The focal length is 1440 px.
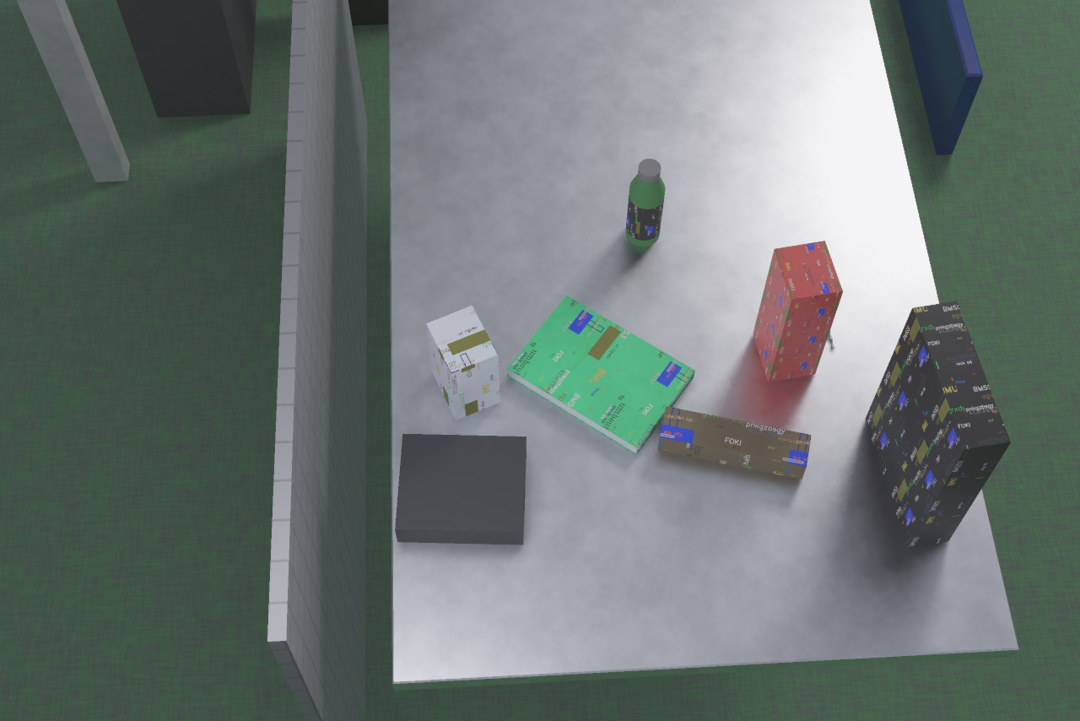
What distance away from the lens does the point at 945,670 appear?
2.351m

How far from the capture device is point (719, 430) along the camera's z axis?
1.848m

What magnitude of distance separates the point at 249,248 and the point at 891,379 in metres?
1.423

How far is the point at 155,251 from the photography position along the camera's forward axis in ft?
9.060

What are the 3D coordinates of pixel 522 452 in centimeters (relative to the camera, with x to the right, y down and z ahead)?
(-2.2, 11.7, 183.0)

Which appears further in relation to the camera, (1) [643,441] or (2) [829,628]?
(1) [643,441]

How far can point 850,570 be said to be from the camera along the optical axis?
1.793 meters

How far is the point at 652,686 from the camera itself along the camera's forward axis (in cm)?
233.7

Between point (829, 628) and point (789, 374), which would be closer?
point (829, 628)

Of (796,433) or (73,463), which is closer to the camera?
(796,433)

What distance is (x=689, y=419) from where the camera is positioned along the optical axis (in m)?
1.856

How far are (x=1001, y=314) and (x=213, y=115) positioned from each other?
1.595m

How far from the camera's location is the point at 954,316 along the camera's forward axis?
1653 millimetres

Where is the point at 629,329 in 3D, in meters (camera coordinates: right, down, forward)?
(0.123, -0.042, 1.968)

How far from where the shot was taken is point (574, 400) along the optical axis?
188.9cm

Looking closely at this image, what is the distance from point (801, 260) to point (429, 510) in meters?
0.553

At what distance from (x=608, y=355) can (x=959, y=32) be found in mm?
1227
